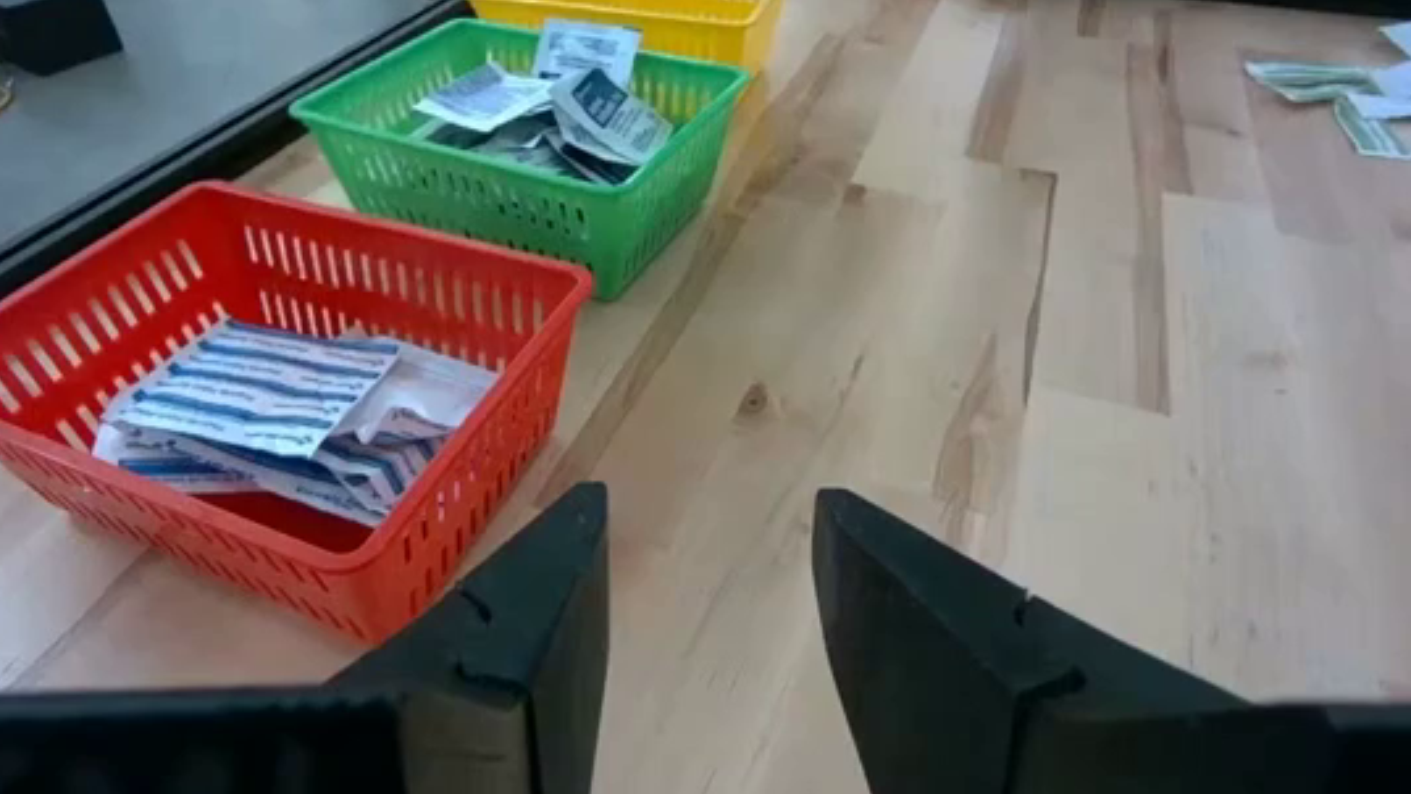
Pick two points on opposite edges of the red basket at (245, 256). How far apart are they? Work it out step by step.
Physical size: about 15.2 cm
Edges: (49, 273), (518, 473)
Apparent size = sqrt((518 - 49)^2 + (473 - 273)^2) = 510 px
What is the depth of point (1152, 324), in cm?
31.1
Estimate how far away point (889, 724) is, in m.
0.082
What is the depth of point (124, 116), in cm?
243.3
